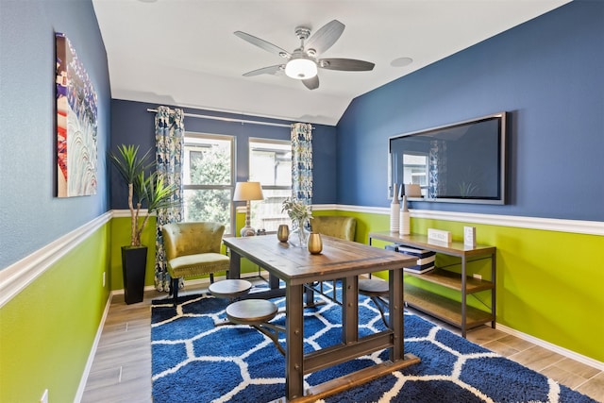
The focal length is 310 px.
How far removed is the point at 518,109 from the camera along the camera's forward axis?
8.89ft

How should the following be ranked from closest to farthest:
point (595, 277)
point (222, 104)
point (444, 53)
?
point (595, 277) < point (444, 53) < point (222, 104)

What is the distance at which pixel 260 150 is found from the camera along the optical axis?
4.73 m

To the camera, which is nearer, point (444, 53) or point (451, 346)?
point (451, 346)

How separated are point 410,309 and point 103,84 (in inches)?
153

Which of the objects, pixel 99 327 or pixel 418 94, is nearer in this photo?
pixel 99 327

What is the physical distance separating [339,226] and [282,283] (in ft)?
3.91

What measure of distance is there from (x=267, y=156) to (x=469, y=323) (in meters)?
3.39

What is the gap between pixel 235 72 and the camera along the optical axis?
12.4 feet

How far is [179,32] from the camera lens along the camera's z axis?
283 cm

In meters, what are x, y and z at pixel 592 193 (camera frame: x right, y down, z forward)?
(2.13, -0.06, 2.26)

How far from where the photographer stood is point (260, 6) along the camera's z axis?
242 cm

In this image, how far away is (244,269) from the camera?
14.7 ft

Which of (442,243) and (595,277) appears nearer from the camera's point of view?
(595,277)

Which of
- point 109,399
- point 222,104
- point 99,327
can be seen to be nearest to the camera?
point 109,399

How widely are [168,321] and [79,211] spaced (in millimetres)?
1538

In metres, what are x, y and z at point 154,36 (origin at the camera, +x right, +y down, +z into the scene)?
(-1.39, -1.56, 2.90)

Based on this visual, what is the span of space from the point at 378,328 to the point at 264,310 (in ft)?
4.04

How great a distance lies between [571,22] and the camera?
7.77 feet

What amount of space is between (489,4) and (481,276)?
2371 millimetres

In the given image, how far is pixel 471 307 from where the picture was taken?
307 cm

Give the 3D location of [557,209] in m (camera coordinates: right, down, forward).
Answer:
(2.04, 0.06, 2.46)

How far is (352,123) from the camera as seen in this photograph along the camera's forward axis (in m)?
4.86
